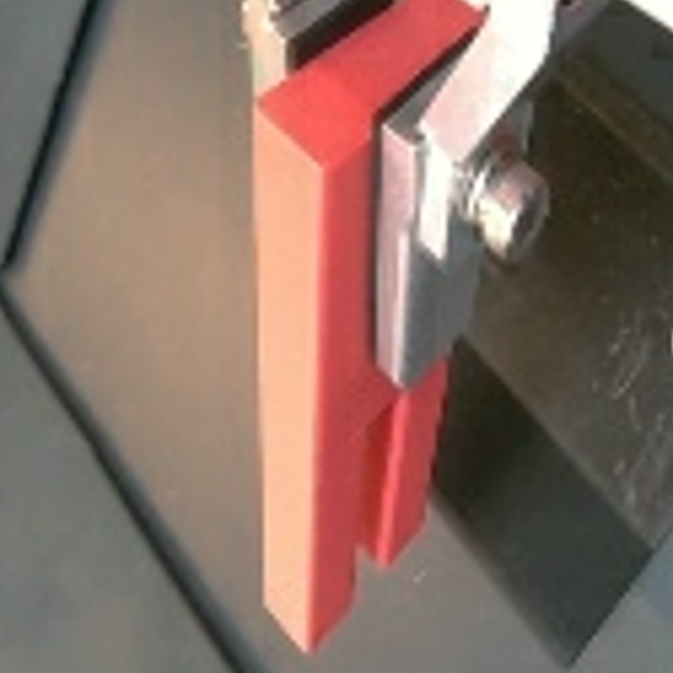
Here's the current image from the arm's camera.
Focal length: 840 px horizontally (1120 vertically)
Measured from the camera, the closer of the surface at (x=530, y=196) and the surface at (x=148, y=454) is the surface at (x=530, y=196).
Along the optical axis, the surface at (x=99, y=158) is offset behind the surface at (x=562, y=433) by 11.9 centimetres.
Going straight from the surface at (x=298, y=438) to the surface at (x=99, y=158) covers 27.8 centimetres.
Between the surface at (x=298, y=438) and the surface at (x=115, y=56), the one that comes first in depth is the surface at (x=298, y=438).
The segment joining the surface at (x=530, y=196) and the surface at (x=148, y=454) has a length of 29.9 centimetres.
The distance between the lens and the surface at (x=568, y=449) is 26.9 centimetres.
